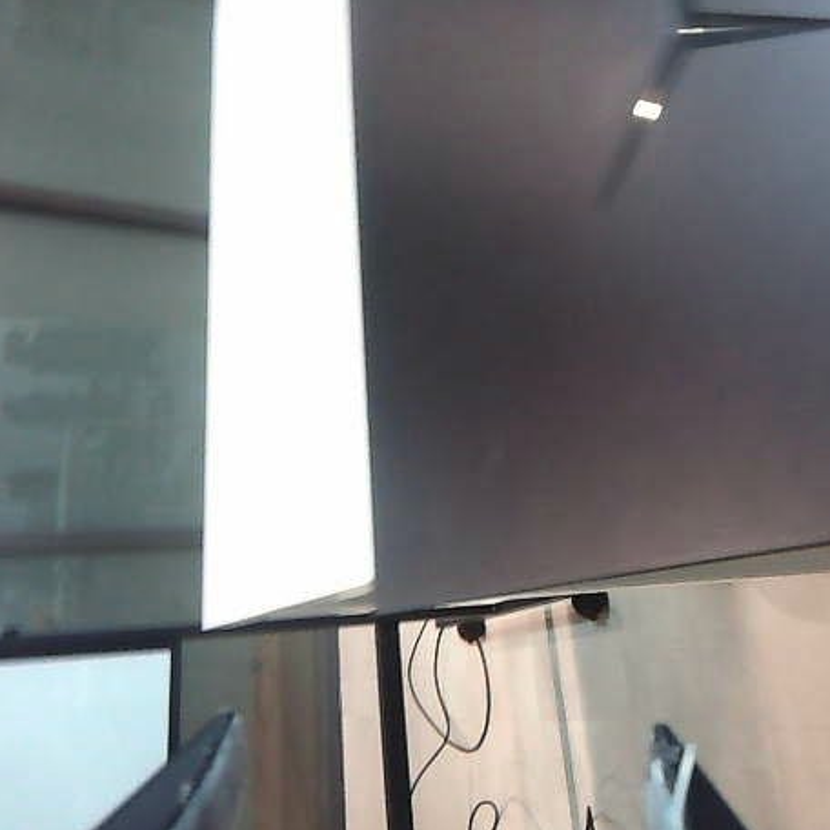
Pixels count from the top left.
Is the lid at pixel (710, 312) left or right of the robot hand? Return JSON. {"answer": "right"}
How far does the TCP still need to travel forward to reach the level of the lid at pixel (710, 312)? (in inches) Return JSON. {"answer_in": 2.9}
